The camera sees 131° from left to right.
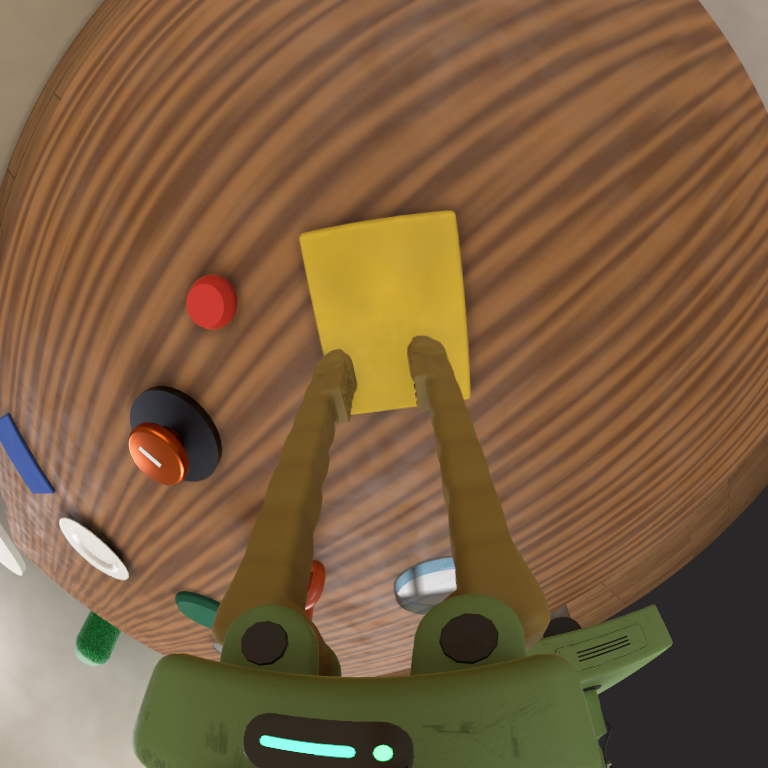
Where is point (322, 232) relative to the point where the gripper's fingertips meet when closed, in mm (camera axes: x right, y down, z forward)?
(-33, -76, -1)

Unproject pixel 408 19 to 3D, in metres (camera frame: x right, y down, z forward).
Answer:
(0.015, -0.221, 0.116)

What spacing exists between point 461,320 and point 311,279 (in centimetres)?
9.1

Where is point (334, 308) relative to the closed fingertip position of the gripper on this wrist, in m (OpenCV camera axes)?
(-0.028, -0.035, 0.018)

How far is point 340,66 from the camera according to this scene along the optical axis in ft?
0.437

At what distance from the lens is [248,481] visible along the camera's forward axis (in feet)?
0.853

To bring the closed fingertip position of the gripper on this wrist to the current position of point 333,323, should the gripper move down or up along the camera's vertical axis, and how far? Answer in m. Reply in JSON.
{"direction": "up", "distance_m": 0.027}

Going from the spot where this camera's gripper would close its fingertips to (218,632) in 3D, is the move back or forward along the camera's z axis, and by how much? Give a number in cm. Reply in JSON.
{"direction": "back", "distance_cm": 12.6}

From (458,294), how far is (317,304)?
0.082 meters

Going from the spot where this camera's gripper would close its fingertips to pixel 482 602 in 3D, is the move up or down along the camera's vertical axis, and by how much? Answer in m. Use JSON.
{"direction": "down", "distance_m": 0.046}

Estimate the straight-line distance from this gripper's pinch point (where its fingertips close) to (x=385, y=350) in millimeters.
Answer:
31

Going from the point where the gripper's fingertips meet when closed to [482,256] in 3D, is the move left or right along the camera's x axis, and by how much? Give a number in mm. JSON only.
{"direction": "right", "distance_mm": 60}

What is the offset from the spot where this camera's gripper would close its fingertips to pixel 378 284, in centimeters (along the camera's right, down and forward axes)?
(-0.2, -4.8, 1.2)

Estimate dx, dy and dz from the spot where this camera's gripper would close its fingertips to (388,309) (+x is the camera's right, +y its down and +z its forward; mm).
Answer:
(4, -34, 18)

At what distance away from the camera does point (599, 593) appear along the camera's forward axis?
181.6 centimetres

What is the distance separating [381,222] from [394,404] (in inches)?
4.45

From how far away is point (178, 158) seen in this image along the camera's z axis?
153 mm

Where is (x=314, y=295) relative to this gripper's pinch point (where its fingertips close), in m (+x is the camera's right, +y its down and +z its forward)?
(-0.039, -0.043, 0.014)

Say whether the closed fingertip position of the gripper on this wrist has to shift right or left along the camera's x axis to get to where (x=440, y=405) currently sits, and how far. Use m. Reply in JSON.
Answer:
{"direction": "right", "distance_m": 0.021}

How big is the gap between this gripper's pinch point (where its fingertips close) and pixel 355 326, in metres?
0.037
